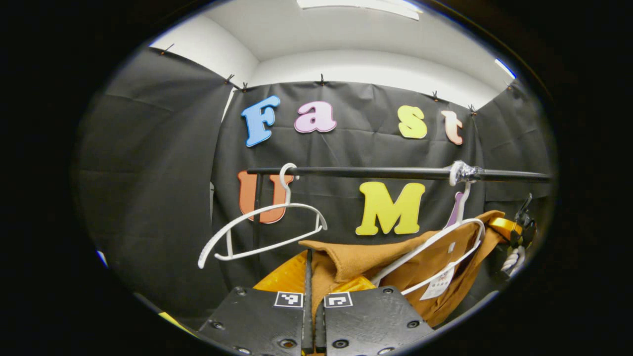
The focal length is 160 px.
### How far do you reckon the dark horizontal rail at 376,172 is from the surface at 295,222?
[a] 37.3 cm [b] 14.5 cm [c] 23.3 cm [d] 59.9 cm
d

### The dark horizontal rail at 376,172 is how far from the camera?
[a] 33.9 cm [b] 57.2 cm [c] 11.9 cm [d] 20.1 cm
d

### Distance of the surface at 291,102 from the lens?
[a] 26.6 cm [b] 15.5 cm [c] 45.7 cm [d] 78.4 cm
d

